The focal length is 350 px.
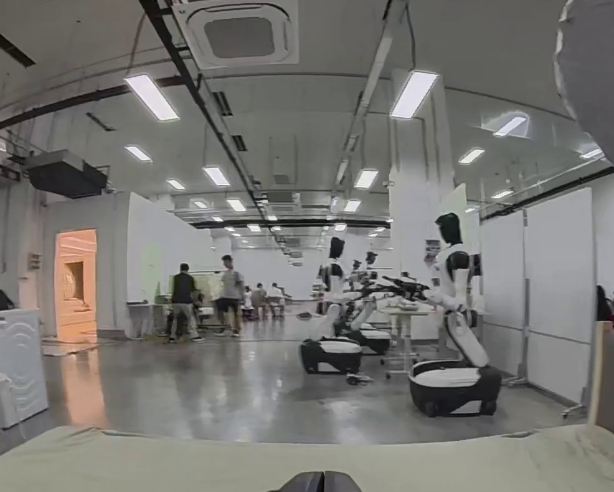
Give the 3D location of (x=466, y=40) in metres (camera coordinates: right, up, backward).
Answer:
(2.551, 3.590, -5.042)

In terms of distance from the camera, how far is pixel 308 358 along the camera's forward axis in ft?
12.541

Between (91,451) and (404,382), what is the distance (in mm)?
3208

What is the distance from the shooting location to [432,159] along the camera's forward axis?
631.7 cm

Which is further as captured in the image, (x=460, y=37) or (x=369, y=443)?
(x=460, y=37)

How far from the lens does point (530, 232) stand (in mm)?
3065

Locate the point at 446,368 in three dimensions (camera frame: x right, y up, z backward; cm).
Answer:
(109.1, -91.9, -249.3)

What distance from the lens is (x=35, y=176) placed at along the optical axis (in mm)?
5456

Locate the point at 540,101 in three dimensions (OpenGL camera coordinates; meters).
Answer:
(4.975, 3.454, -6.409)

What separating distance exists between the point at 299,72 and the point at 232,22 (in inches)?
159.14

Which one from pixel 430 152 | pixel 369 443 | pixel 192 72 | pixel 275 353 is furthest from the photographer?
pixel 430 152

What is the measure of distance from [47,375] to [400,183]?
6.313 metres

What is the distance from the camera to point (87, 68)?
15.226ft

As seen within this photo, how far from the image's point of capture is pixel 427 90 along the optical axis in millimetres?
4054

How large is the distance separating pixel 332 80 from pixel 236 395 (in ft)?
19.899

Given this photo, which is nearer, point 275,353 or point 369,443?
point 369,443

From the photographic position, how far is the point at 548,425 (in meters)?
1.908

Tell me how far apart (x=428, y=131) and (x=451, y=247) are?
452.9 cm

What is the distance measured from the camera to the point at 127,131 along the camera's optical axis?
26.998 ft

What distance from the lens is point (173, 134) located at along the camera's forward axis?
850.5 cm

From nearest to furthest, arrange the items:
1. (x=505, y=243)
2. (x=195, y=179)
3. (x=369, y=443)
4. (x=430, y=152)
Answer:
(x=369, y=443) → (x=505, y=243) → (x=430, y=152) → (x=195, y=179)

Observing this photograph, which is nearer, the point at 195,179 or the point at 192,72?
the point at 192,72

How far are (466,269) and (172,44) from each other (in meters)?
3.646
